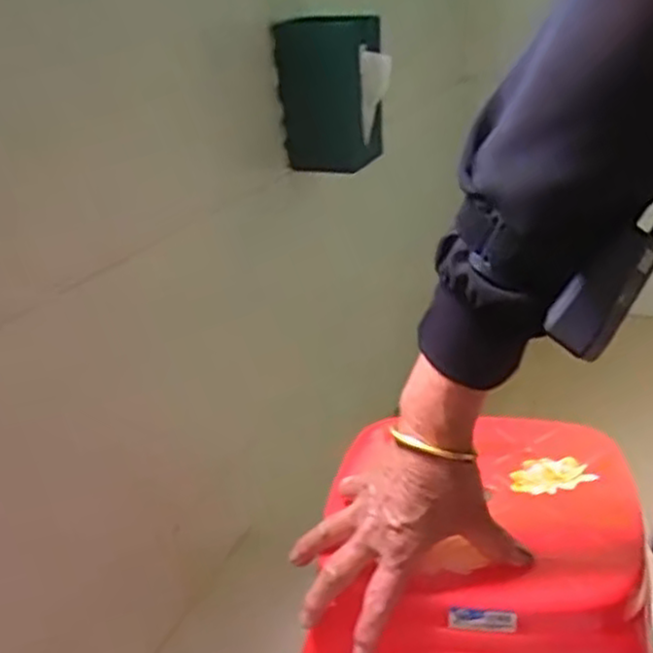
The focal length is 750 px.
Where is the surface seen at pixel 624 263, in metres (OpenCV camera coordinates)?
(0.154, -0.031, 0.385)

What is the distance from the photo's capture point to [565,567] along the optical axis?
48.1 cm

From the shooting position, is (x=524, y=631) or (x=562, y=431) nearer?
(x=524, y=631)

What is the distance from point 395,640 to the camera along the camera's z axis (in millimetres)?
487

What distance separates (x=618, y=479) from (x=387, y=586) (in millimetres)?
220

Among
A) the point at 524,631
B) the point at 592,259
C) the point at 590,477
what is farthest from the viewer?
the point at 590,477

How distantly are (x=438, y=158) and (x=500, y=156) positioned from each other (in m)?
1.349

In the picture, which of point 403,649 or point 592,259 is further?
point 403,649

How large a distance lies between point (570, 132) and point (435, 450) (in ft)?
0.667

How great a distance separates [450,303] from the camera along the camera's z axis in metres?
0.424

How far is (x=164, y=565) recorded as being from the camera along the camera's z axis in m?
0.821

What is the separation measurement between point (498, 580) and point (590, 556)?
0.220 ft

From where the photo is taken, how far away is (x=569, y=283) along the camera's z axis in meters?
0.392

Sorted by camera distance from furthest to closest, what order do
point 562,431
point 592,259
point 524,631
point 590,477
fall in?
point 562,431
point 590,477
point 524,631
point 592,259

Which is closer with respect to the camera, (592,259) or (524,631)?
(592,259)

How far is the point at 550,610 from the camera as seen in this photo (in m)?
0.459

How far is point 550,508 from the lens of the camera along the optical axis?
55.2 centimetres

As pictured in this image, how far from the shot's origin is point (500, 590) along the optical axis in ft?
1.546

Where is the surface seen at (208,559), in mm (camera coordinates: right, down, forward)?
(-141, 281, 881)

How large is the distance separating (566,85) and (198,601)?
0.732 m

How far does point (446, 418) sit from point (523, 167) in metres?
0.156

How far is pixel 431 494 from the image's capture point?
0.453m

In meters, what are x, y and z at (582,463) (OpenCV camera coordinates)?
(0.211, 0.112, 0.594)
